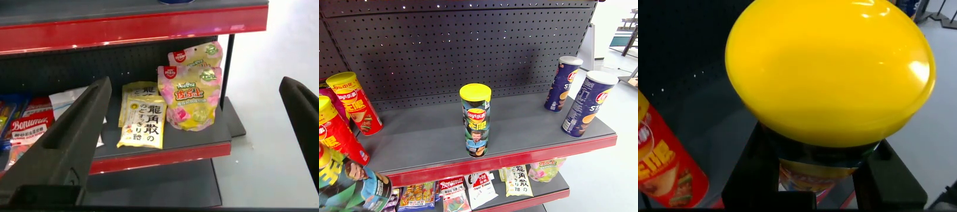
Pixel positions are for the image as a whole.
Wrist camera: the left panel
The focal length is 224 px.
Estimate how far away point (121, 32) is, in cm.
33.7
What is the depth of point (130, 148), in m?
0.65
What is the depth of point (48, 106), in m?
0.74
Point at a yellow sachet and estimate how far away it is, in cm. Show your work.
Position in the image: (142, 116)
Endpoints: (126, 120), (164, 124)
Span in pixels = √((164 − 126)² + (124 − 120)²) = 38 px
Actual span ≈ 11.7 cm
Distance = focal length × actual span / span in pixels = 224 × 11.7 / 38 = 69.0 cm
